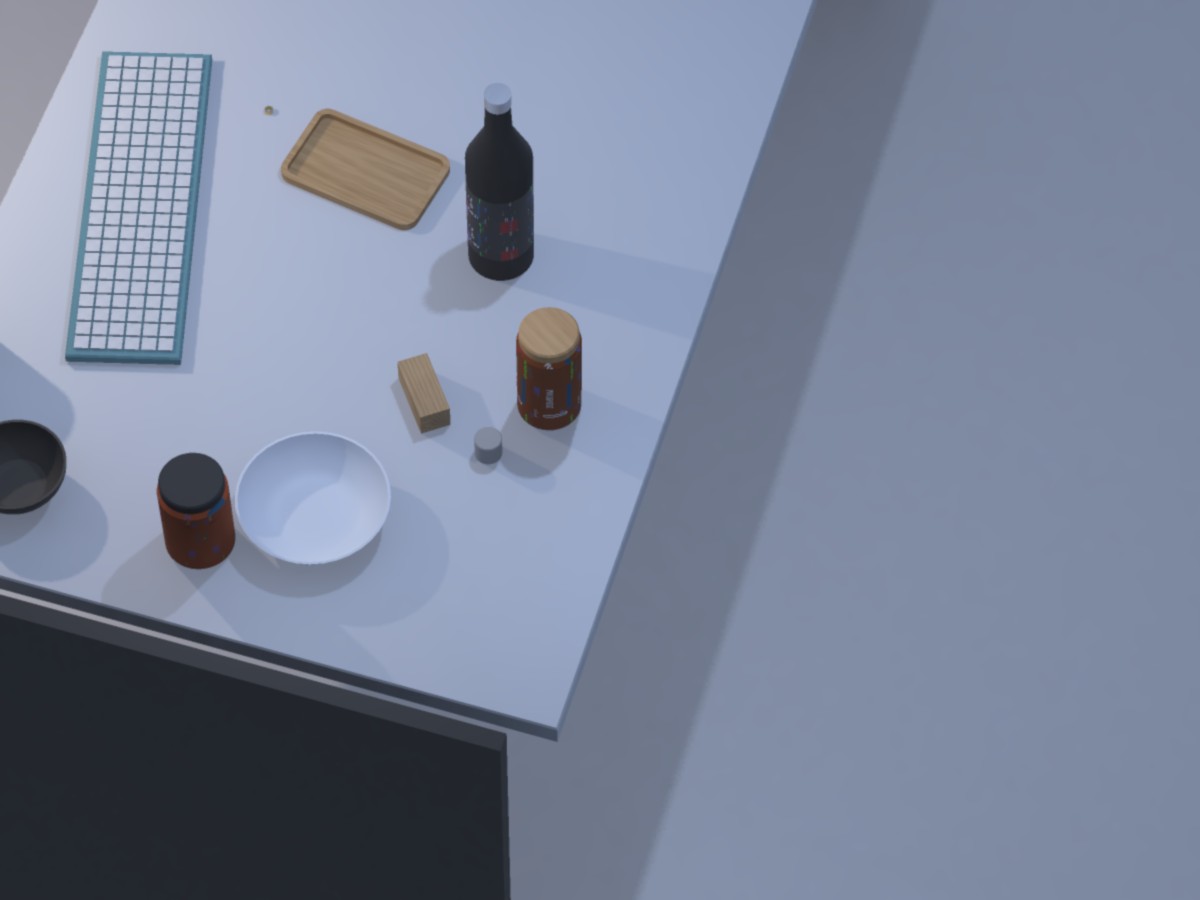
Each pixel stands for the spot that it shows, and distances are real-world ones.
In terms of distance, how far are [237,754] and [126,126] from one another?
94.6cm

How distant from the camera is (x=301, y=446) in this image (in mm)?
4272

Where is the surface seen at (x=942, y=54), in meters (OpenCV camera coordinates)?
(0.477, -0.551, 5.388)

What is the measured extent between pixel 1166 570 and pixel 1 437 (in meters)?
1.550

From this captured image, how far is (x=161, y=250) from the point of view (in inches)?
174.06

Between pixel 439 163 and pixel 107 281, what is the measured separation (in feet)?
1.358

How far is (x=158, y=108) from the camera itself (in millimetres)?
4529

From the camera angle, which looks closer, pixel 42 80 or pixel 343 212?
pixel 343 212

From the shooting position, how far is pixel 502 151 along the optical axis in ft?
13.919

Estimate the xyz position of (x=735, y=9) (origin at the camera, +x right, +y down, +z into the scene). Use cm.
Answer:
(16.2, -52.8, 463.7)

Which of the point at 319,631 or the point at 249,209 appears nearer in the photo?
the point at 319,631

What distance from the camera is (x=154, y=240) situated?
14.541 feet

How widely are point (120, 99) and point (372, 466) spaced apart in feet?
1.971

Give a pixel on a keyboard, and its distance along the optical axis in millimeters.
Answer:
(139, 209), 4455 millimeters

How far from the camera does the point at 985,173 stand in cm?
527.9

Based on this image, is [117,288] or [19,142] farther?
[19,142]

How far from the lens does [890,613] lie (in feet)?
16.107

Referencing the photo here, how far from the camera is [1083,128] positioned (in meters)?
5.322

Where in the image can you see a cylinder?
(488, 445)
